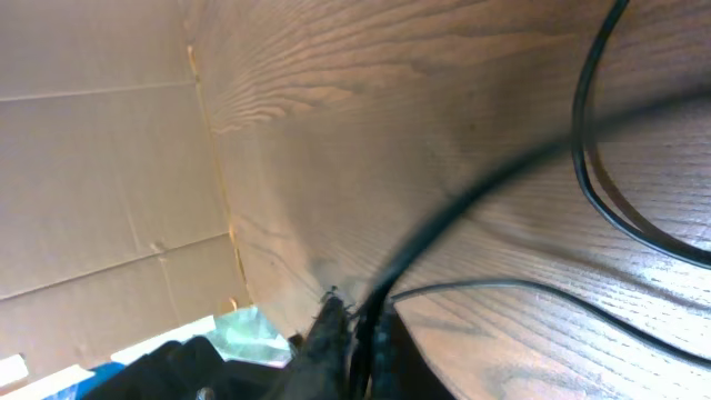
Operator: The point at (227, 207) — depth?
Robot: 0.935 m.
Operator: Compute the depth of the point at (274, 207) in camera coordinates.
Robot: 0.591 m.
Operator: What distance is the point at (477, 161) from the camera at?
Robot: 0.222 m.
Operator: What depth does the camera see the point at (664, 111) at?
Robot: 0.139 m.
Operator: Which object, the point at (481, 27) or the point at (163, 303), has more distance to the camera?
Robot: The point at (163, 303).
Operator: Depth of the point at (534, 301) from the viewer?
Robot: 0.212 m.
